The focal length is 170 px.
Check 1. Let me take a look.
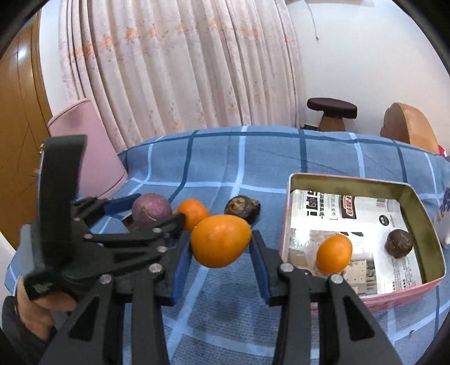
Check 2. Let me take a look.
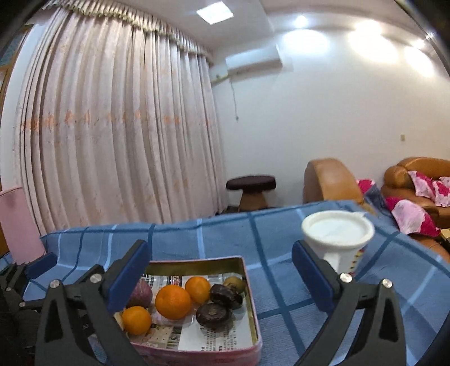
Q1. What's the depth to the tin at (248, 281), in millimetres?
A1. 178 millimeters

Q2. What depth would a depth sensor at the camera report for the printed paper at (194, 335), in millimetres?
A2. 146 millimeters

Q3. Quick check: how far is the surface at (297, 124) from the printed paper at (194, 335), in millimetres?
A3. 2440 millimeters

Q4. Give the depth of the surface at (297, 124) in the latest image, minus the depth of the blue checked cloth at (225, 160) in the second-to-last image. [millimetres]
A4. 1736 millimeters

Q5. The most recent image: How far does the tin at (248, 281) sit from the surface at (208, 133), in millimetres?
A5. 2258 millimeters

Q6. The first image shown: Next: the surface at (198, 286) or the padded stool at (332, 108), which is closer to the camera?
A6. the surface at (198, 286)

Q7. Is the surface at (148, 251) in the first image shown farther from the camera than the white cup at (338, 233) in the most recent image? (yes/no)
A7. no

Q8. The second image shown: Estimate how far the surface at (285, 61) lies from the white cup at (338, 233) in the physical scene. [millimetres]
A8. 2614 millimeters

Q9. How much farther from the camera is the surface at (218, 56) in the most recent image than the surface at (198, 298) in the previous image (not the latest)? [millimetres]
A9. 2016 millimeters

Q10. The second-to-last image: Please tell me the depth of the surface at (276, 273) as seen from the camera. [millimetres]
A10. 75 millimeters

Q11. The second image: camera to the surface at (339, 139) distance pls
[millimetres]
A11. 1829 millimeters

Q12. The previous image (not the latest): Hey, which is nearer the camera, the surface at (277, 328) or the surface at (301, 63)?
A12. the surface at (277, 328)

